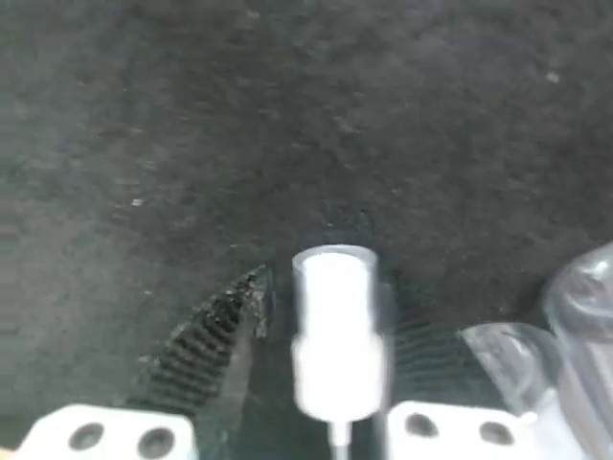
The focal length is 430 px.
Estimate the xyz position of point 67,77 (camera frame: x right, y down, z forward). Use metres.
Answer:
(-0.061, -0.039, 0.114)

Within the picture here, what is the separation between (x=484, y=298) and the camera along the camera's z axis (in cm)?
12.5

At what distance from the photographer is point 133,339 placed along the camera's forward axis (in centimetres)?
13.2

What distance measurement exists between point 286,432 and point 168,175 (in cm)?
8.7

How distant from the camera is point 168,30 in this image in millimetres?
110

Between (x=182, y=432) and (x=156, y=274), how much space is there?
0.194 ft

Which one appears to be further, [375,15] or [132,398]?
[375,15]

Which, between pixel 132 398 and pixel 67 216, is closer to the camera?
pixel 132 398

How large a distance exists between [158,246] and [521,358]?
10.5 cm

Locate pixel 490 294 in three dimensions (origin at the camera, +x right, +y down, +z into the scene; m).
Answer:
(0.054, 0.019, 0.125)

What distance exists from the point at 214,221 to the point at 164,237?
1.5cm

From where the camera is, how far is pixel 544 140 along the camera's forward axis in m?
0.12

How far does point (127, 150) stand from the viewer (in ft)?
0.39

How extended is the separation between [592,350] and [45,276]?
15.0 cm

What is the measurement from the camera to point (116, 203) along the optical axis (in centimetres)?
12.2

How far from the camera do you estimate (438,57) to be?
111 millimetres

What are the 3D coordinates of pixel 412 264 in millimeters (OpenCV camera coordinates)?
(32, 11, 125)

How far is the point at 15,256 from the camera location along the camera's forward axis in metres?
0.13

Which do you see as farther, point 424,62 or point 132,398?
point 424,62

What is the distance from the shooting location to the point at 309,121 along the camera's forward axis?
0.378 feet
